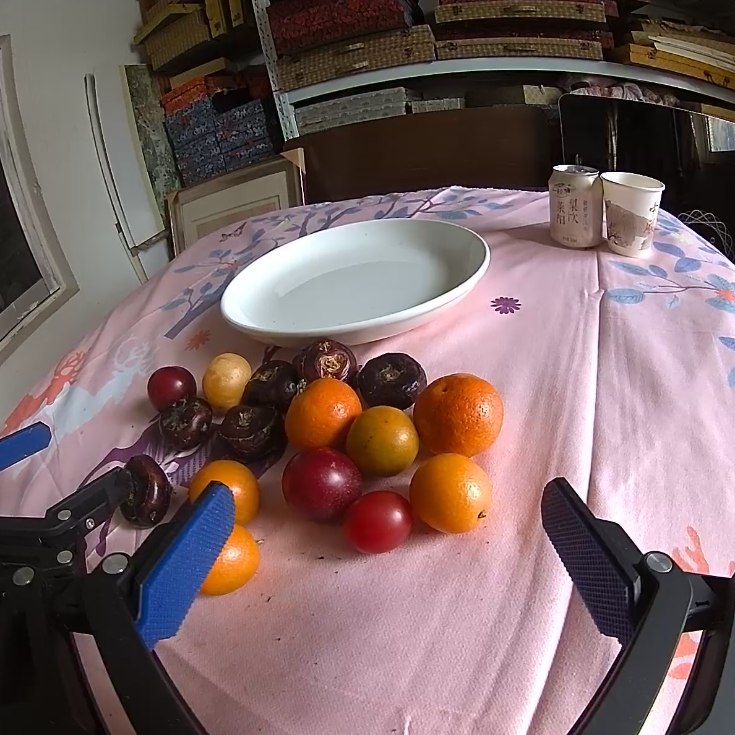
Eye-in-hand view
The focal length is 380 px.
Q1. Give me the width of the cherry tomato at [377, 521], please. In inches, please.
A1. It measures about 1.2in.

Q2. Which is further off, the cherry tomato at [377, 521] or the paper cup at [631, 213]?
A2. The paper cup is farther.

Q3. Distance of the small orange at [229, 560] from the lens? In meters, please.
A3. Maybe 0.145m.

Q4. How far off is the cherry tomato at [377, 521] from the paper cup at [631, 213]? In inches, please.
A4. Around 14.6in, point to point.

